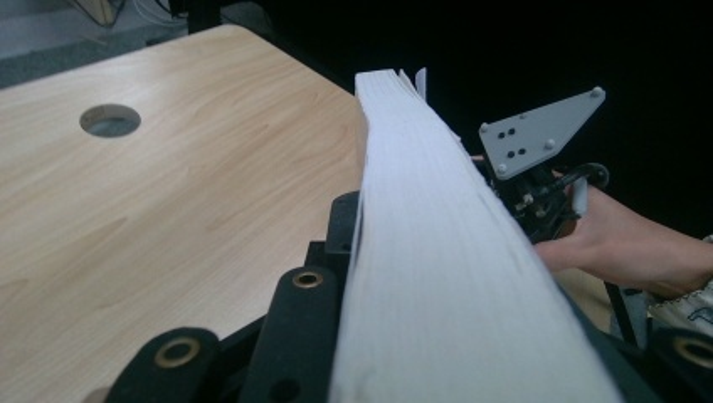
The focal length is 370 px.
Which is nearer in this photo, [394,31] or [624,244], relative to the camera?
[624,244]

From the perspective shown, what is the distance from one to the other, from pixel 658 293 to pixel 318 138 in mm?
341

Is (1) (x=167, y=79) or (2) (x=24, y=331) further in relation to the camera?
(1) (x=167, y=79)

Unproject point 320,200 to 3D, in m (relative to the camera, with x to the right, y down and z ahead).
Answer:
(-0.037, -0.001, 0.362)

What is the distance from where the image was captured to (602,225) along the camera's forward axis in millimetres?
269

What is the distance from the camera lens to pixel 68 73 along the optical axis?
1.217 feet

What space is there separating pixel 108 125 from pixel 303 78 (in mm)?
236

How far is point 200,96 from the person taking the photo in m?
0.406

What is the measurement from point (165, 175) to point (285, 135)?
132 mm

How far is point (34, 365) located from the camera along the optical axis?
0.714 ft

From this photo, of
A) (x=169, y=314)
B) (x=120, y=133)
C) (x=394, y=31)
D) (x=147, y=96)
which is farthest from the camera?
(x=394, y=31)

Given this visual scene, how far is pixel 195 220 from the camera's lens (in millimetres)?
308

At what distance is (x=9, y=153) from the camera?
0.297 metres

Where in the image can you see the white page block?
(438, 252)

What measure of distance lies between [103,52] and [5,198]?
4.345 ft

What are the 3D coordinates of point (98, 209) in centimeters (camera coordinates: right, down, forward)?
(-20.8, 0.6, 29.0)

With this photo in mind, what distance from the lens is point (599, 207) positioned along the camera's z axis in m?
0.273

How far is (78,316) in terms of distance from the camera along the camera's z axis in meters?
0.240
